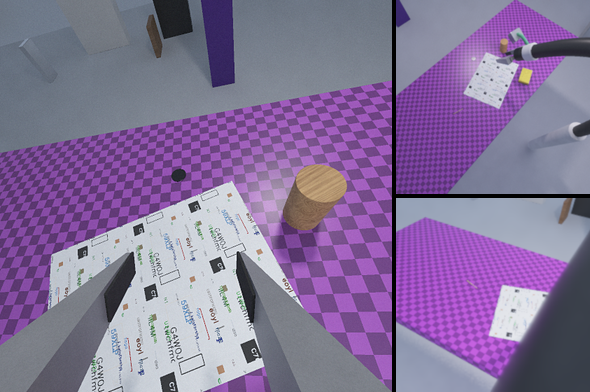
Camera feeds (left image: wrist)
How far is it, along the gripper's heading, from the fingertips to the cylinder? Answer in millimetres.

65 mm

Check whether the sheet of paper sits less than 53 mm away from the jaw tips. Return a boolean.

false

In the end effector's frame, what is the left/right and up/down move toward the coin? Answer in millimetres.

24 mm left; 30 mm up

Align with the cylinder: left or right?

right

